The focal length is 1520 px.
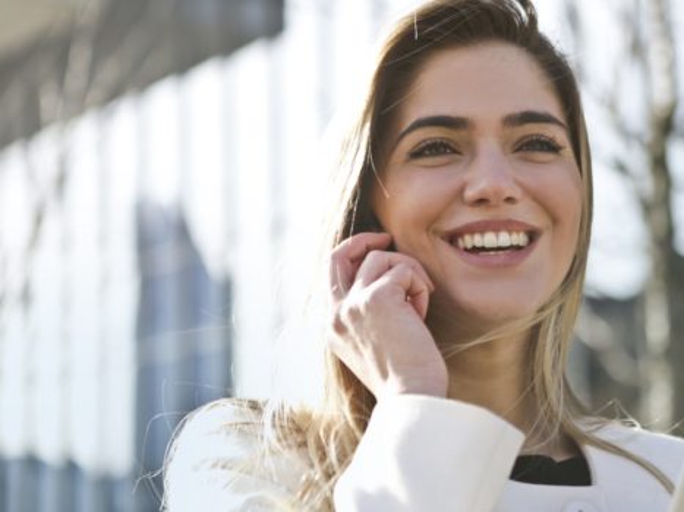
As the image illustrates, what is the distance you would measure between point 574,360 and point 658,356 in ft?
23.4

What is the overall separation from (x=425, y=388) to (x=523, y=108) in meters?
0.55

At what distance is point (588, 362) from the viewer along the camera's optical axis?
13487 mm

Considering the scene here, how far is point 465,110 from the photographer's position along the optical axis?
2334 millimetres

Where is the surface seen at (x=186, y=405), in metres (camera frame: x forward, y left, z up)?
(17.39, 1.76, -1.70)

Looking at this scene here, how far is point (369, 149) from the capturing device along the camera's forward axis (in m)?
2.43

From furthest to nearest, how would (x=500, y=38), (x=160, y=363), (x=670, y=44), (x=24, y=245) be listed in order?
(x=160, y=363) → (x=24, y=245) → (x=670, y=44) → (x=500, y=38)

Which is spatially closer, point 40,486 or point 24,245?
point 24,245

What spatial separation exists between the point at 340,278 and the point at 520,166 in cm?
33

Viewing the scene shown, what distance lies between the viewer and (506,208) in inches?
89.2

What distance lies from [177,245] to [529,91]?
534 inches

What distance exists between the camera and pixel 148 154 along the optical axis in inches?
632

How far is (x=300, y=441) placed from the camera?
229cm

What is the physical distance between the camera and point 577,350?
1351 cm

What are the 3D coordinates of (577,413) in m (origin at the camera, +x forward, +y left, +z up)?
(2.67, -0.41, -0.28)

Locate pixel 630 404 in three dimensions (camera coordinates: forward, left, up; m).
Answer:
(10.69, -2.04, -1.05)

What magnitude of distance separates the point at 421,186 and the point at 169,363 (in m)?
14.5

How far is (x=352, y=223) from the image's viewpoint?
244 centimetres

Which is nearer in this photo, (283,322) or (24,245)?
(283,322)

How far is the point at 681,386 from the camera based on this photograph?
6.34 meters

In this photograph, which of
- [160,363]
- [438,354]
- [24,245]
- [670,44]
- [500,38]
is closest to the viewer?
[438,354]

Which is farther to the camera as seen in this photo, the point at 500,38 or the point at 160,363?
the point at 160,363

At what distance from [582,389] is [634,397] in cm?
214
